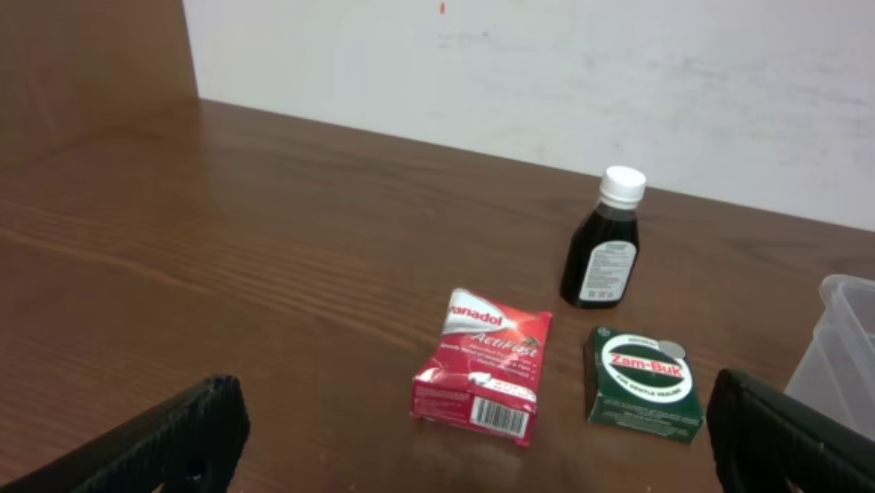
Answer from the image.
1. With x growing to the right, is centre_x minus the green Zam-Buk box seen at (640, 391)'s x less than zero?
yes
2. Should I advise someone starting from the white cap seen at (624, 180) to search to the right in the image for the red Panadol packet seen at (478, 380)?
no
